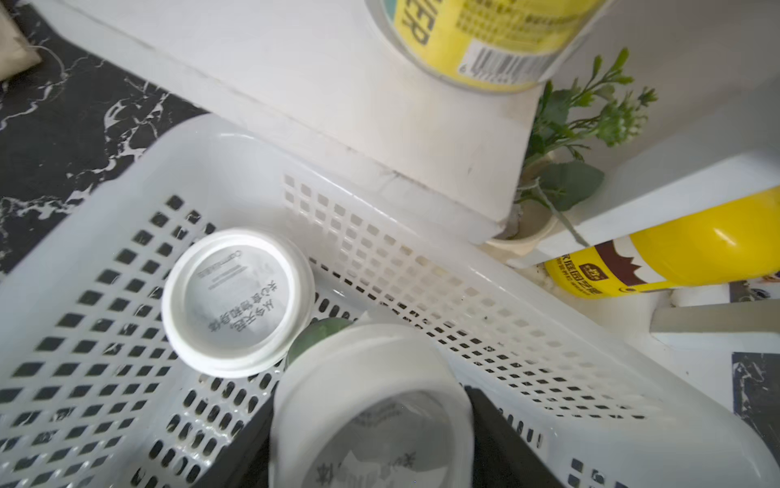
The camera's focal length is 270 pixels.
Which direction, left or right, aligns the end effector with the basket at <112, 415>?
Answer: left
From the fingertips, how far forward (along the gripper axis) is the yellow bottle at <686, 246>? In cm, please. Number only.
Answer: 7.4
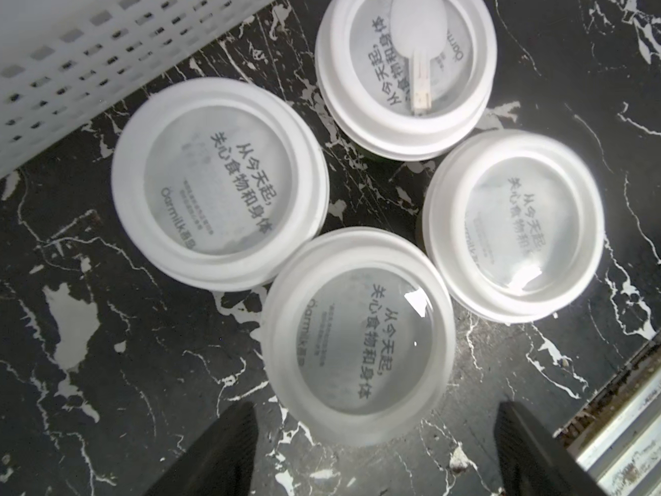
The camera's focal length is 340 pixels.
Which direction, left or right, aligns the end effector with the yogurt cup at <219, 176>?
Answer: left
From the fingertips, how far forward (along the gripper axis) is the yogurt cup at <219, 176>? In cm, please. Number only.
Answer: 5.5
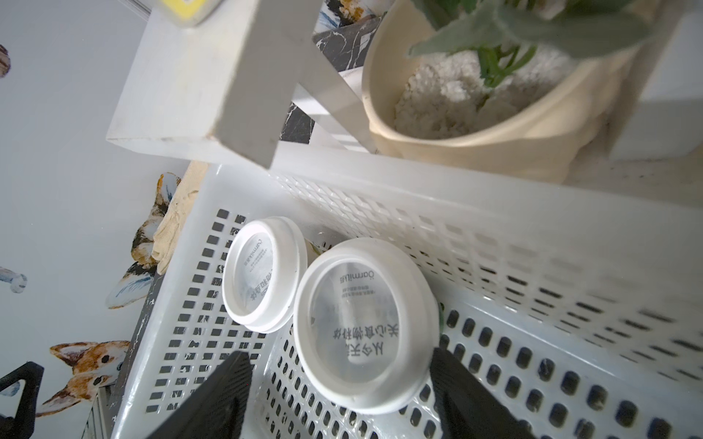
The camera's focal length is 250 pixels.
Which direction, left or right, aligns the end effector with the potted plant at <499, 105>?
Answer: right
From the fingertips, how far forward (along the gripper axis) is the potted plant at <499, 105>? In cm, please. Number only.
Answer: 6.3
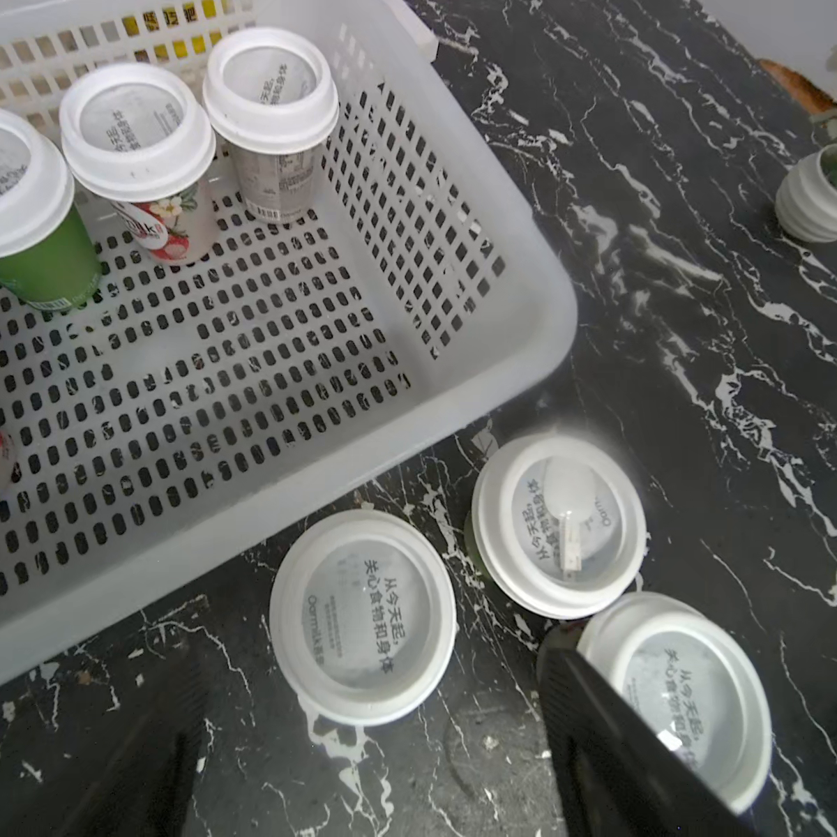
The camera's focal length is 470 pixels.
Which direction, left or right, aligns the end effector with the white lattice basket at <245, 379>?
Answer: left
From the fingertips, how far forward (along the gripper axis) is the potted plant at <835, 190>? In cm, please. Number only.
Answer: 29.2
